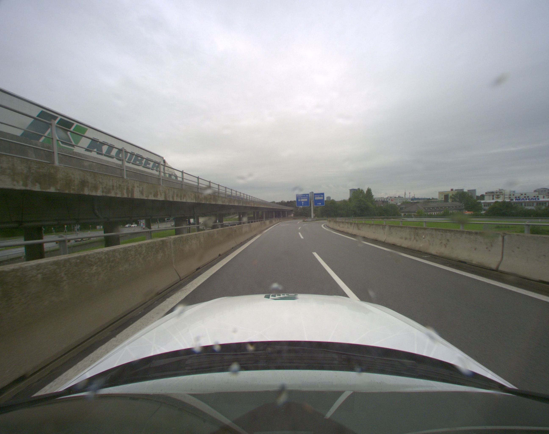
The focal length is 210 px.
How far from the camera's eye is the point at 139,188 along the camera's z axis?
8209 mm

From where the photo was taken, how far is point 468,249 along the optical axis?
641 centimetres

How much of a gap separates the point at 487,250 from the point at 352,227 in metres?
11.9

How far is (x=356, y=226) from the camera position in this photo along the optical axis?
16790 millimetres

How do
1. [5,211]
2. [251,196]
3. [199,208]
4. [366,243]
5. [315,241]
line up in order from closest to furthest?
[5,211]
[366,243]
[315,241]
[199,208]
[251,196]

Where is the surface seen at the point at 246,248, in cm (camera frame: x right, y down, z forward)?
(-161, 158, 1019)

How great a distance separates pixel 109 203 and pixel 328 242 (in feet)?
39.6

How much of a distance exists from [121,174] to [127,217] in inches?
90.0

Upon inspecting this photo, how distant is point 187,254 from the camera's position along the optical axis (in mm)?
5530

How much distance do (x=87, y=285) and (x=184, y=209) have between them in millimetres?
17713

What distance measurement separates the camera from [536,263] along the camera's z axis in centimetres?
468

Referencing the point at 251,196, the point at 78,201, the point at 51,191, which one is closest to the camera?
the point at 51,191

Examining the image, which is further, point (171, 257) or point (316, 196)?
point (316, 196)

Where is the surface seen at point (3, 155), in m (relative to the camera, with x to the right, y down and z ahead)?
(-5.83, -1.27, 4.35)

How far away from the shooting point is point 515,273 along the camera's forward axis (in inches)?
197

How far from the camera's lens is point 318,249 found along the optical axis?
31.2 feet

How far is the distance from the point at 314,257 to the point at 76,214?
34.8ft

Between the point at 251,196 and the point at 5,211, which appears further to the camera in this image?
the point at 251,196

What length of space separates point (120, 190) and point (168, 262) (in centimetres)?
442

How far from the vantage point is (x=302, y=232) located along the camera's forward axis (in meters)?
20.5

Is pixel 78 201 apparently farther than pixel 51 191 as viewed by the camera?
Yes

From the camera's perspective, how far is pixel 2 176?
4.15m

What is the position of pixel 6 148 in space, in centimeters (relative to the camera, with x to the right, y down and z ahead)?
(-714, -175, 540)
